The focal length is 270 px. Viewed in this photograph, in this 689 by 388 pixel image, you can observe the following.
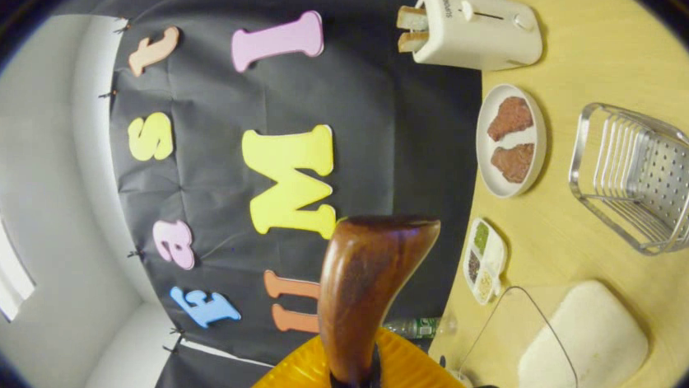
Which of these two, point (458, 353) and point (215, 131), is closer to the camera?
point (458, 353)

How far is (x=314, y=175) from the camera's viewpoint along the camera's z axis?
2.413 feet

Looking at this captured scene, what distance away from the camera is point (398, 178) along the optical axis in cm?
67.8

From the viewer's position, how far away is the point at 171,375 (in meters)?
0.84

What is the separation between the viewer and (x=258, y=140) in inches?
28.90

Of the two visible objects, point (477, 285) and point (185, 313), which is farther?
point (185, 313)

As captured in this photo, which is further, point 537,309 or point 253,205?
point 253,205

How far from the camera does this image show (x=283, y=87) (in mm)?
660

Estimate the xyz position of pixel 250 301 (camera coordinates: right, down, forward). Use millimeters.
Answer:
(-363, 453, 874)

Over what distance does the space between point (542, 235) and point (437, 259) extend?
453 millimetres

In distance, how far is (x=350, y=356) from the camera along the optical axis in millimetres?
81

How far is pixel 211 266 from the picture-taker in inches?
35.45

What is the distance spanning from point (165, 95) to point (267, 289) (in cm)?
92.0

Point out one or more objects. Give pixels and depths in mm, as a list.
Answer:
- brown wooden spoon (365, 290): 76 mm

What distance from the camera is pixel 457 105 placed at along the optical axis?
0.59 meters

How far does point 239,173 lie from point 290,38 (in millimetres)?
490

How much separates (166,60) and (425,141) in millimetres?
981

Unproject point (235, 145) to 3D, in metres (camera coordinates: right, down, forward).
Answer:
(-0.335, -0.177, 0.754)
